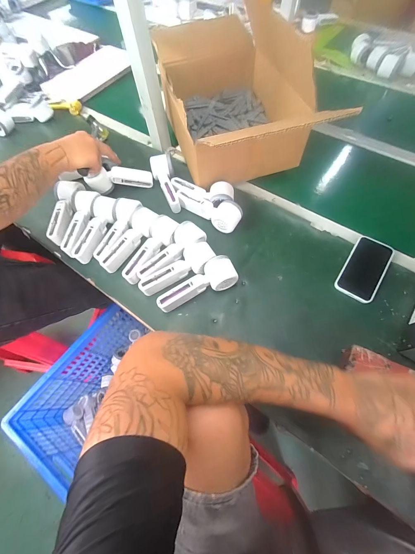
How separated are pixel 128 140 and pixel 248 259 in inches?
20.74

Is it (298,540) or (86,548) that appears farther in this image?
(298,540)

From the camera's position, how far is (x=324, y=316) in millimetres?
485

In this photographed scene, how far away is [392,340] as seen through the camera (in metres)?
0.457

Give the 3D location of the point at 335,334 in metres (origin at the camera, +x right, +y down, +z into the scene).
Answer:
(0.248, 0.112, 0.470)

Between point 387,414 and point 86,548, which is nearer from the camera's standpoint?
point 86,548

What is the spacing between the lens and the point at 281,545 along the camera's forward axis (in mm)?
415

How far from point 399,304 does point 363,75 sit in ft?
2.987

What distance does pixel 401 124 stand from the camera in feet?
2.637

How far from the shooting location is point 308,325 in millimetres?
479

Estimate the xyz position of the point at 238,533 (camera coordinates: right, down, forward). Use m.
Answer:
(0.046, 0.377, 0.357)

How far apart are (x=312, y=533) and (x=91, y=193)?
2.825 ft

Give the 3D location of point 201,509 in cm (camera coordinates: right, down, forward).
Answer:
(-0.8, 28.1, 29.4)

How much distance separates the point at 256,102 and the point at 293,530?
40.87 inches

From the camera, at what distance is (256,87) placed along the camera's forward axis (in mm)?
736

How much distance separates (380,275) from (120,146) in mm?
770

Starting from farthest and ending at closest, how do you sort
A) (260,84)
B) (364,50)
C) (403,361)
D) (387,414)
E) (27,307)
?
(364,50) > (260,84) > (27,307) > (403,361) > (387,414)

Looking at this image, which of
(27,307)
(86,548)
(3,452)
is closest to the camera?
(86,548)

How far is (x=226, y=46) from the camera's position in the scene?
691 millimetres

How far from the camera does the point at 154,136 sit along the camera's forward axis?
67.2cm

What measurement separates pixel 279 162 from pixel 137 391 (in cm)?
60.1

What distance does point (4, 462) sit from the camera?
1064 millimetres

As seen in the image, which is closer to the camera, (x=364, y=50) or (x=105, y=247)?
(x=105, y=247)
